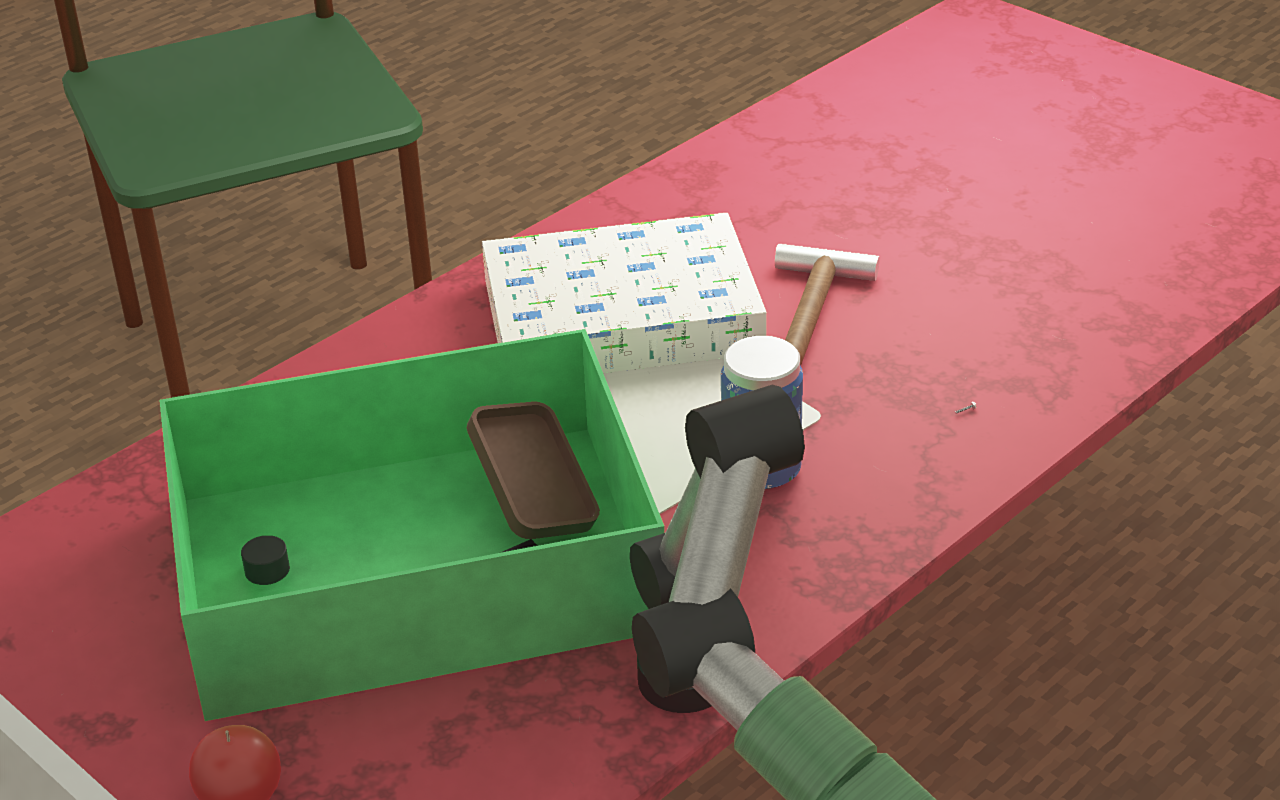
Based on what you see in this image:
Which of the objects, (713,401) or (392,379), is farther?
(713,401)

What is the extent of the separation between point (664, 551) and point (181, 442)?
538mm

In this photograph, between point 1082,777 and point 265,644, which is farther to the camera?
point 1082,777

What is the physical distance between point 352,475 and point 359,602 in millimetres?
305

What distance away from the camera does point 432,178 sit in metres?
3.64

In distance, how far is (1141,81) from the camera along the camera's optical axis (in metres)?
2.55

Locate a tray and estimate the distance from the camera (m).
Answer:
(532, 470), 1.894 m

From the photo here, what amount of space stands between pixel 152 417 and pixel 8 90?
116.8 cm

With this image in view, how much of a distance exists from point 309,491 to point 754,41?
7.527ft

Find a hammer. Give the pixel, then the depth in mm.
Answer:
(819,283), 2161 mm

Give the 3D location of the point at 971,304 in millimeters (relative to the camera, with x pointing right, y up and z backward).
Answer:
(352, 101, -2169)

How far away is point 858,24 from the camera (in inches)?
160.31

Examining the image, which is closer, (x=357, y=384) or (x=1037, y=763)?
(x=357, y=384)

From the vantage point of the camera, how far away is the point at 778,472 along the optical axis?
6.277ft

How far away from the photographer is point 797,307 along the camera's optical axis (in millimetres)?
2136

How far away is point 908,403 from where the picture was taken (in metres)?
2.03

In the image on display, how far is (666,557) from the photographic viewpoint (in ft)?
5.28

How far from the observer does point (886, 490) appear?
192.6cm

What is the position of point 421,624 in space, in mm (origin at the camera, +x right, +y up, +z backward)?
(-182, -187, -1705)
